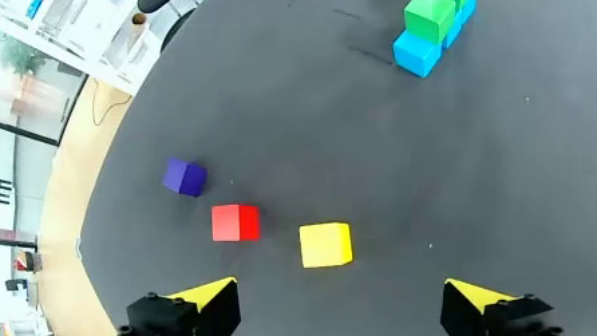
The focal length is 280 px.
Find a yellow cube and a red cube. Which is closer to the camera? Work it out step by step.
Yellow cube: at (325, 245), depth ≈ 19.2 cm
Red cube: at (236, 222), depth ≈ 21.6 cm
Compare the depths: 19.2 < 21.6
Answer: yellow cube
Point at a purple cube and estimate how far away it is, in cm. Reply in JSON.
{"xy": [182, 176], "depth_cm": 24.2}
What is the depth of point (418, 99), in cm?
22.3
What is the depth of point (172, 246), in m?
0.269
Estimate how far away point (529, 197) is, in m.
0.185
